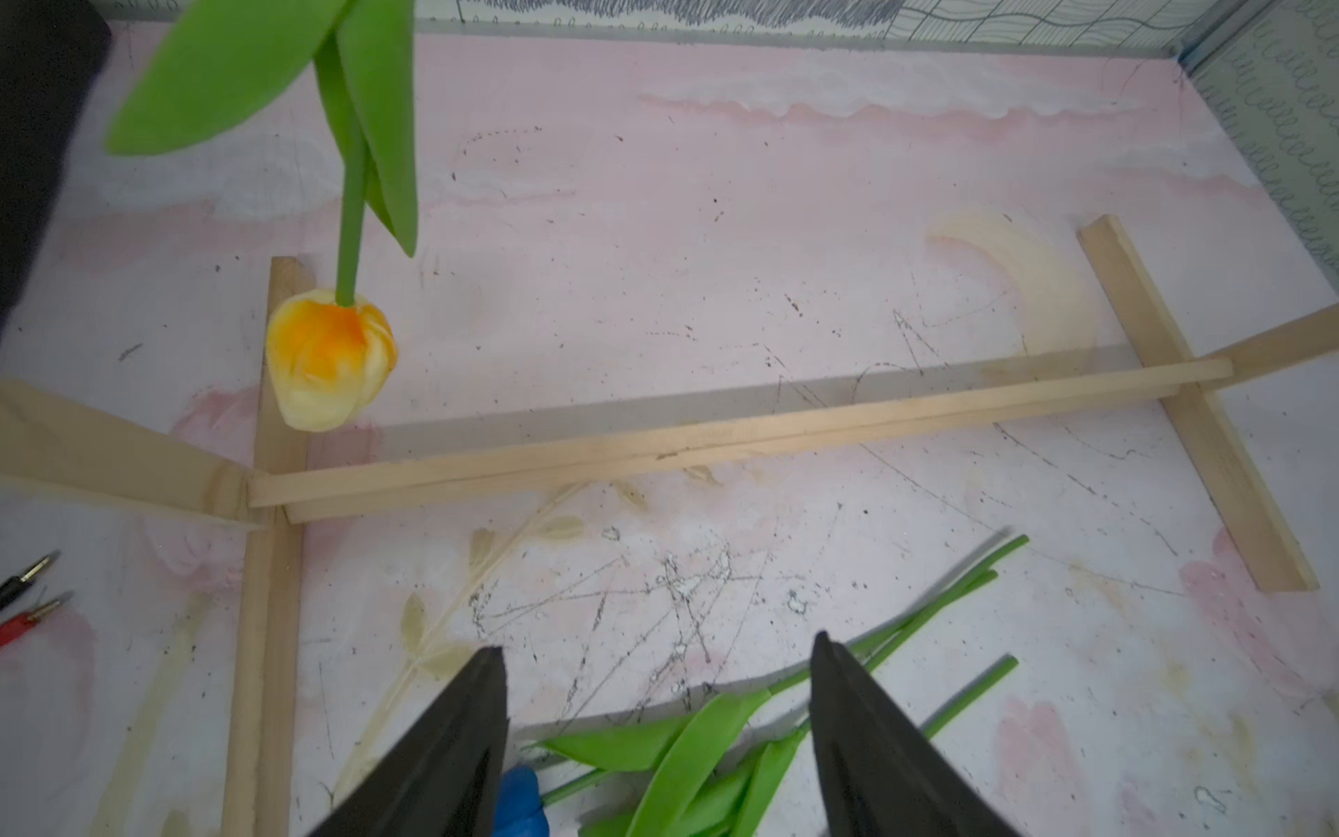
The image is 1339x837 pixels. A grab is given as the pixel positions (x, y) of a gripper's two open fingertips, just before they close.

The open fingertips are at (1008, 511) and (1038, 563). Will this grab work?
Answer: No

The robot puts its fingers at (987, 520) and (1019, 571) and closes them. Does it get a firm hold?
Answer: No

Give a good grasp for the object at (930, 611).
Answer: [[918, 561], [967, 637]]

